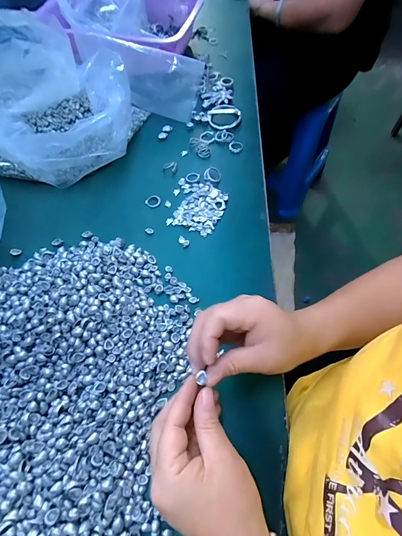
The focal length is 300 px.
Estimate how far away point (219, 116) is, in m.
0.536
